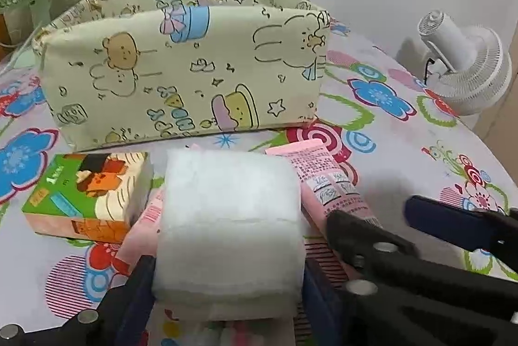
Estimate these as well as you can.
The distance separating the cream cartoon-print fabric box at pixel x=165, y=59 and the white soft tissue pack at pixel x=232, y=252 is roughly 0.12 metres.
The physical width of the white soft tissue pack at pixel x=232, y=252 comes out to 0.06 metres.
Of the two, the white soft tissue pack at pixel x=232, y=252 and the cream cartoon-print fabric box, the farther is the cream cartoon-print fabric box.
